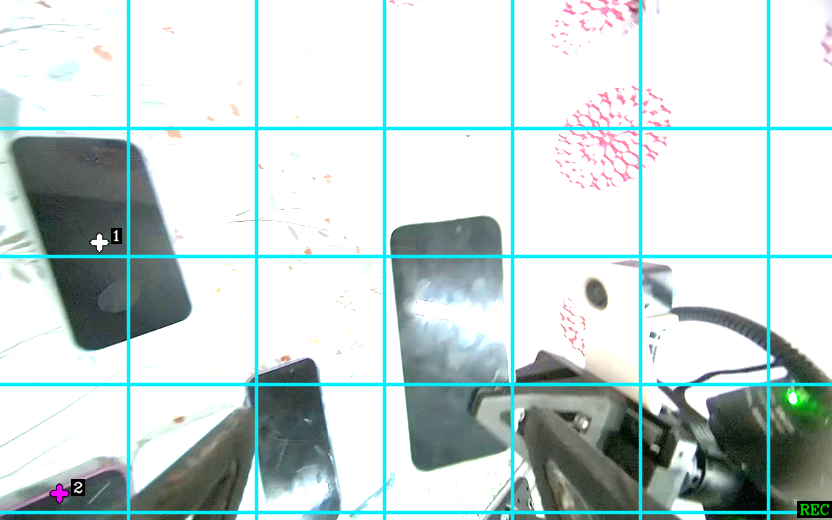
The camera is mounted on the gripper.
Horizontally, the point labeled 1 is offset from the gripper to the left.
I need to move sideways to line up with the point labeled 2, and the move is 19.7 cm to the left.
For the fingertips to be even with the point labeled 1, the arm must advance 13.5 cm.
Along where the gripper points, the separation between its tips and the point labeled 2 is 3.7 cm.
